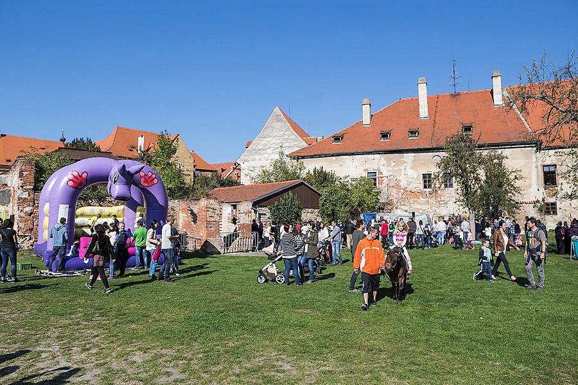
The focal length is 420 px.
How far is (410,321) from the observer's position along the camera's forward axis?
7836 mm

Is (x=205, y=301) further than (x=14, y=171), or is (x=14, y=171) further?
(x=14, y=171)

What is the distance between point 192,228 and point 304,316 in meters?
13.8

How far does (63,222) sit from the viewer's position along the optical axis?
13.2 m

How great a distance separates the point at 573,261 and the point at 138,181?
1705 centimetres

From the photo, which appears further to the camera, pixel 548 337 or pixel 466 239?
pixel 466 239

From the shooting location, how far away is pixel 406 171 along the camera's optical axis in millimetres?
38594

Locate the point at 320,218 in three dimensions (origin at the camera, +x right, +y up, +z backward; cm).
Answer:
(220, -184, -2962)

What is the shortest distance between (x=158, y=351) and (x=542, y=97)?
17.0 meters

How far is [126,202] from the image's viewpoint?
1733cm

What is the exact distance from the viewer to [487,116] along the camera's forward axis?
125 feet

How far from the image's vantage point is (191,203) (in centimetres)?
2150

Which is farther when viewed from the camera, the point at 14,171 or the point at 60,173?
the point at 14,171

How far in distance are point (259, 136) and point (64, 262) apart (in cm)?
3779

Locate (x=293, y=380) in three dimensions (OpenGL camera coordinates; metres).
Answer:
(0.05, -2.34, -5.21)

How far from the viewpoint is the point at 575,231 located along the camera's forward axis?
56.9 feet

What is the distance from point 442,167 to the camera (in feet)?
95.3

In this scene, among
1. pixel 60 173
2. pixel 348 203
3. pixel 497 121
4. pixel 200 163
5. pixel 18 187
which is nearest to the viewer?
pixel 60 173

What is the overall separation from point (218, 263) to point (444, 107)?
31.9 m

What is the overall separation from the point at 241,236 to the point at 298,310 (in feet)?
43.5

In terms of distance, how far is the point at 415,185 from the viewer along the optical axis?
38406mm

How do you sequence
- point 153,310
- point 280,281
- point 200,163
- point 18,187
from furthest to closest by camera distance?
point 200,163 > point 18,187 > point 280,281 > point 153,310

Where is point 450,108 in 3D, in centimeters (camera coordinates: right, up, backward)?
(1556, 813, -4038)
